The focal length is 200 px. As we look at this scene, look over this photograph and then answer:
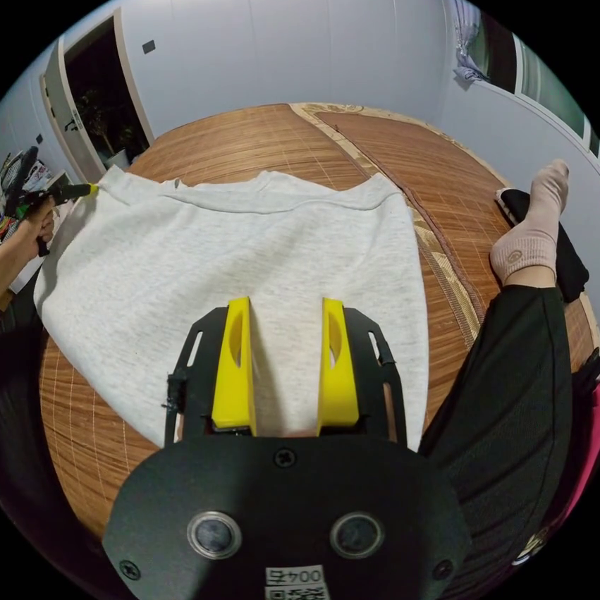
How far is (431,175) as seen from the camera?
1.508ft

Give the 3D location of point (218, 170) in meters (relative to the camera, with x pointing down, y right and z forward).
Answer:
(-0.375, -0.226, 0.469)

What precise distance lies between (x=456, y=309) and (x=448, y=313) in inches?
0.81

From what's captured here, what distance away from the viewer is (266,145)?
1.802 ft

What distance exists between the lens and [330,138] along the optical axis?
57.6cm

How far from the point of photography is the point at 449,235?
0.321 metres

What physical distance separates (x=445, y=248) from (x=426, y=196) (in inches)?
6.89

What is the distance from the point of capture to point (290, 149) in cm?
51.7

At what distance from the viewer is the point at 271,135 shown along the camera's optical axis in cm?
61.8

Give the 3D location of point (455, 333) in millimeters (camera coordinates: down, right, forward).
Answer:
(43, 220, 226)

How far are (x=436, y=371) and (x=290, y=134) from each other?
85.8 cm

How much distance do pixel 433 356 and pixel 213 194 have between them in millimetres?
480

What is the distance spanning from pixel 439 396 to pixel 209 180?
649mm

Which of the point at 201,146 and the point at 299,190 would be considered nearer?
the point at 299,190

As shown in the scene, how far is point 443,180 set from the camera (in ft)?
1.488

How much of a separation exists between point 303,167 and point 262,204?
21.7 centimetres

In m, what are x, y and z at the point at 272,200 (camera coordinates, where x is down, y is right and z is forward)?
(-0.182, -0.048, 0.333)

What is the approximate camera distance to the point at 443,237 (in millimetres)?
316

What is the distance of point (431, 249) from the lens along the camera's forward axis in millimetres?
298
